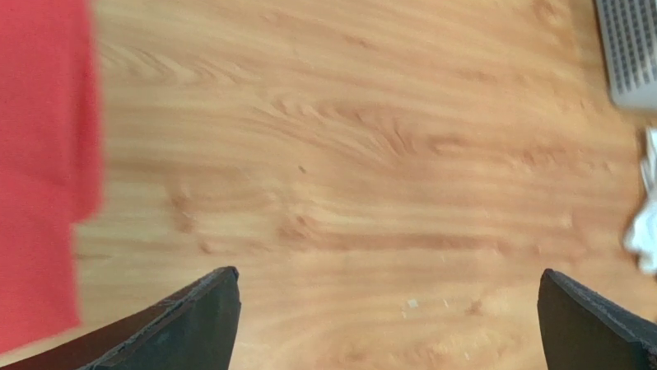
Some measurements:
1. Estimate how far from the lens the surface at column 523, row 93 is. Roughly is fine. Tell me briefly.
About 59 cm.
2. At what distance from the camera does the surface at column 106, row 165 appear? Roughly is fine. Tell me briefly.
37 cm.
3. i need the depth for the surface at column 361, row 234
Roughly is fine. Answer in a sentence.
It's roughly 45 cm from the lens.
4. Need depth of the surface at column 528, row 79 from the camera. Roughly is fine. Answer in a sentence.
The surface at column 528, row 79 sits about 60 cm away.
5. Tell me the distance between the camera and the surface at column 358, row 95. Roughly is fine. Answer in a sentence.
I'd say 47 cm.
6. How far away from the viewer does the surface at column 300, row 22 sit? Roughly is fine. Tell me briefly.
About 46 cm.
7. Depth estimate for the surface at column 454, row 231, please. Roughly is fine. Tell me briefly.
Depth: 50 cm.
